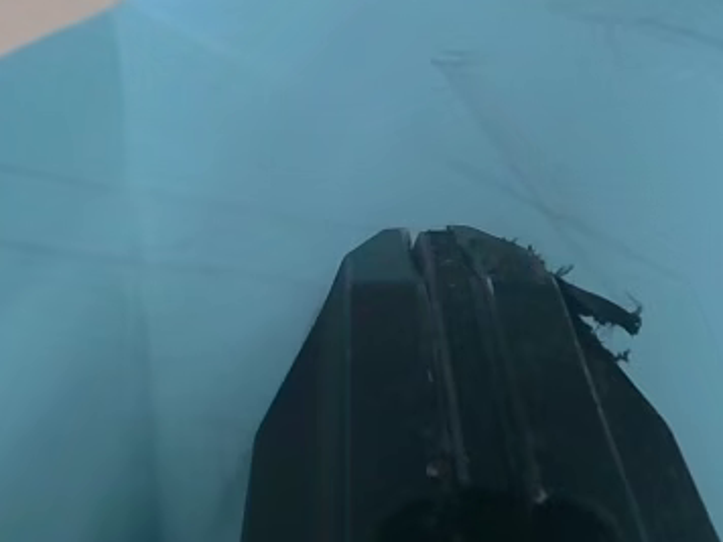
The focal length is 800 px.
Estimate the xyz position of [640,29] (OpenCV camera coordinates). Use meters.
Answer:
(0.041, -0.035, 0.113)

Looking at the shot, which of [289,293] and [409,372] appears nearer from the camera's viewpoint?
[409,372]

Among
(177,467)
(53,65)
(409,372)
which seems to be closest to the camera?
(409,372)

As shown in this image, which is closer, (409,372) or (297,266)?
(409,372)

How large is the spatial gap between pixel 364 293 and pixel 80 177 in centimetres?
4.9

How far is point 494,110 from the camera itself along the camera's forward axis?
0.357 feet

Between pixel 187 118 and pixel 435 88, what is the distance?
3.5cm

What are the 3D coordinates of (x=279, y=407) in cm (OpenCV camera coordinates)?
(-0.7, 1.1, 6.9)

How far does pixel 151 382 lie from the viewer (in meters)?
0.089

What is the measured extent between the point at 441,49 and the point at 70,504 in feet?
0.248

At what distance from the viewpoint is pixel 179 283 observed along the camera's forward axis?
0.096 m

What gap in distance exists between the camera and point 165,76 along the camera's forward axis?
11.2cm

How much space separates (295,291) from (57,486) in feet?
0.107

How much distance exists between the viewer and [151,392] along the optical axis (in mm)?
89

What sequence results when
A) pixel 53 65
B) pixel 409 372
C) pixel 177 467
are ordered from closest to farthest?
pixel 409 372 < pixel 177 467 < pixel 53 65

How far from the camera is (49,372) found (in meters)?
0.088

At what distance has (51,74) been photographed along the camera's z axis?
112mm

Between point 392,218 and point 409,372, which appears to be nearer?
point 409,372

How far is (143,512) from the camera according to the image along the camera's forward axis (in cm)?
8.3

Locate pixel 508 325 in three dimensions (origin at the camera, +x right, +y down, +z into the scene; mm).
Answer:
(12, 4, 68)

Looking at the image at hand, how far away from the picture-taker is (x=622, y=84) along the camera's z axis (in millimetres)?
109

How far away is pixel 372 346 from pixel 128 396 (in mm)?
35
